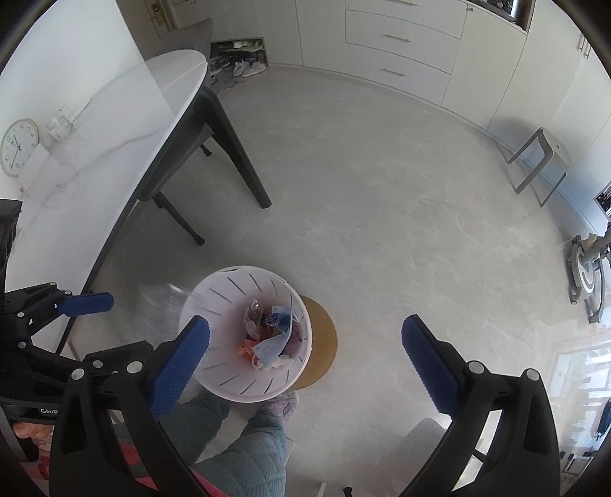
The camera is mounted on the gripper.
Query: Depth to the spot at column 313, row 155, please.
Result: 120 cm
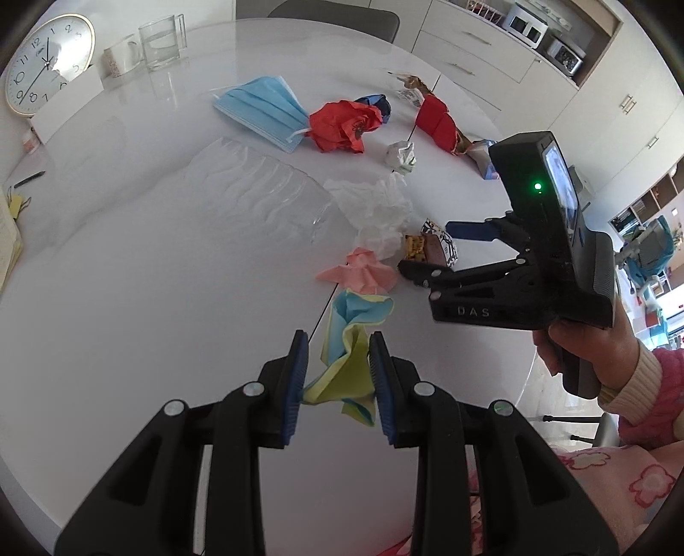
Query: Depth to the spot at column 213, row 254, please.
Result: 21 cm
